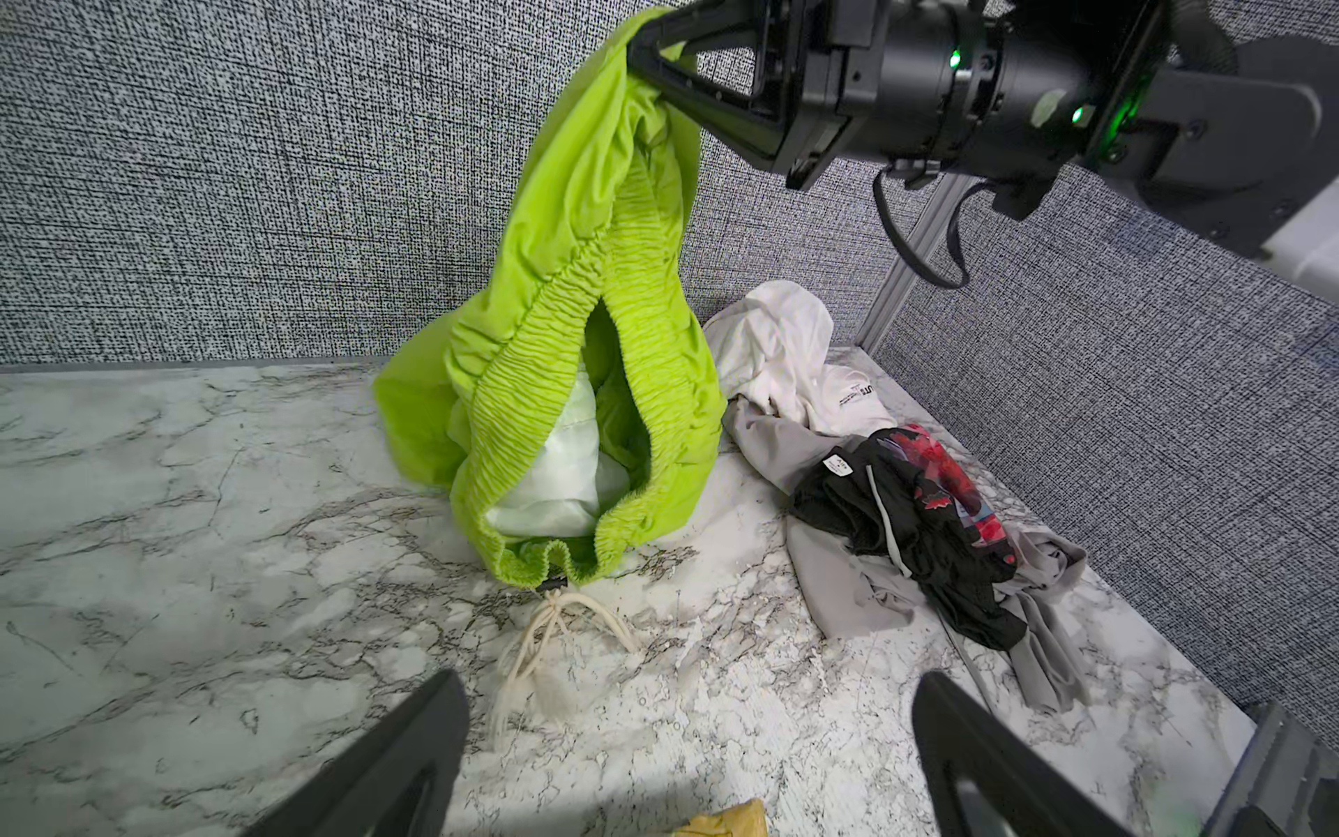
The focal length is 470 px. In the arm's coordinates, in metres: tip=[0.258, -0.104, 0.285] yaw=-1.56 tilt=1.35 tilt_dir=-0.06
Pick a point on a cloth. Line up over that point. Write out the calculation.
Cloth: at (583, 294)
Spot straight below the gripper: below the picture
Gap right in the picture ≈ -0.045 m
Gap up in the picture ≈ 0.182 m
Picture right, in the arm's axes = (cos(yaw), sin(yaw)) = (cos(-1.56), sin(-1.56)) = (0.011, -1.000)
Picture up, in the arm's axes = (-sin(yaw), cos(yaw)) = (1.000, 0.011)
Move = gap right · picture right + gap up · picture up = -0.045 · (0.011, -1.000) + 0.182 · (1.000, 0.011) = (0.182, 0.047) m
Target = tip + move = (0.258, -0.104) + (0.182, 0.047) = (0.440, -0.057) m
Length of the move = √(0.182² + 0.047²) = 0.188 m
Lined up already (within 0.02 m)? 0.188 ≥ 0.02, so no
